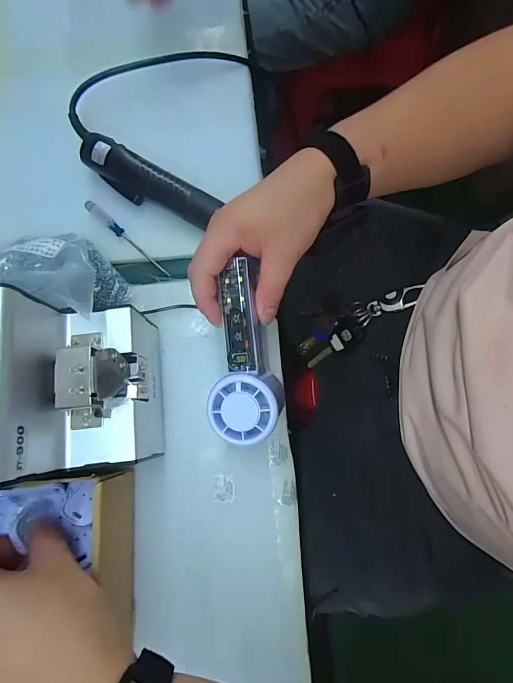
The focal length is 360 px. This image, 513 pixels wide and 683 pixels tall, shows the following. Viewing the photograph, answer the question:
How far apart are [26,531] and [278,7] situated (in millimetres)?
824

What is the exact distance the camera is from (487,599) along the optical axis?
0.351 meters

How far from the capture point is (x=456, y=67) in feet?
0.952

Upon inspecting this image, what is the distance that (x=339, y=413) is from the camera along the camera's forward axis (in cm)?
43.2

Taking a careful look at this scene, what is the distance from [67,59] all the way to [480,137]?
51.1cm

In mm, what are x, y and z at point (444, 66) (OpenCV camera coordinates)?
(153, -224, 292)

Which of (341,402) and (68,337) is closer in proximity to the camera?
(68,337)

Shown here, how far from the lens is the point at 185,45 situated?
48.7 cm

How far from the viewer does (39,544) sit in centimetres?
25.0

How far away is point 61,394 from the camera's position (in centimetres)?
25.5

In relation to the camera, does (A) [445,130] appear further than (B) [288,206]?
Yes

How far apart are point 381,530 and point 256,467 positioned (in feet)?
0.550

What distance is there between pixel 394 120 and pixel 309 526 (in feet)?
1.314

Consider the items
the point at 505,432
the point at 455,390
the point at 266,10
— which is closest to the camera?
the point at 505,432

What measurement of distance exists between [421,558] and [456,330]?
248 mm

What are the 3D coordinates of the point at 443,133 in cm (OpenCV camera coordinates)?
(16.1, -17.8, 30.8)

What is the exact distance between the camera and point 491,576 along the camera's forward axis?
345 mm

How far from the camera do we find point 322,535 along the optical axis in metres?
0.394

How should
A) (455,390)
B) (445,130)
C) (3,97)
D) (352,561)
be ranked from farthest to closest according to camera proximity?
(3,97) → (352,561) → (445,130) → (455,390)

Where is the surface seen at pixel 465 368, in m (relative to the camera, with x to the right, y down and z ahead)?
(0.159, 0.021, 0.273)

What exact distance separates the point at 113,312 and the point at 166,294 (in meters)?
0.089

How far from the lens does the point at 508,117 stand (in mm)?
306

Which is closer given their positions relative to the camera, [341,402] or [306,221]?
[306,221]
